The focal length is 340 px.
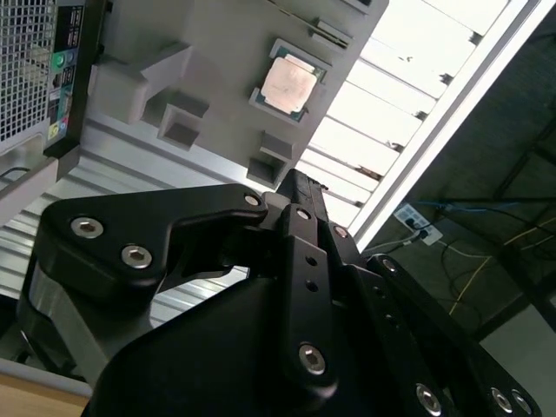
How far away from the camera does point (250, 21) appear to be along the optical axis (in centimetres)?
30.4

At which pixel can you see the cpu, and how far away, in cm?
[290, 83], 31.7 cm

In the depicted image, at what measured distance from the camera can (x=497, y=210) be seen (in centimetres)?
128.9

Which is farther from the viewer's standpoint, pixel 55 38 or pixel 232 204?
pixel 55 38

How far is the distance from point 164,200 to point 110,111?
0.150m

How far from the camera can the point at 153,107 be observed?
13.72 inches

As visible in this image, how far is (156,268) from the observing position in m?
0.071

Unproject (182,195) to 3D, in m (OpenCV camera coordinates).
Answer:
(-0.027, -0.003, 0.098)

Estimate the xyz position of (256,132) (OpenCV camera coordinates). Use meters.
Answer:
(-0.021, -0.077, 0.359)

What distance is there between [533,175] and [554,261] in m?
0.478

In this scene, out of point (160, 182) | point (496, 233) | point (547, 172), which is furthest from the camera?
point (496, 233)

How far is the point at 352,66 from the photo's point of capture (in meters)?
0.320

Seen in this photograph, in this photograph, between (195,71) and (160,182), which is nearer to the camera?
(195,71)

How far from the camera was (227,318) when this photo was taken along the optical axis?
0.072 m

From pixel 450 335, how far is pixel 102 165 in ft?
1.300

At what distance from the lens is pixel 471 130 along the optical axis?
117.8 cm

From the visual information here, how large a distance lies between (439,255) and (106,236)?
1.594 metres

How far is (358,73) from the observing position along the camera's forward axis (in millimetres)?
330
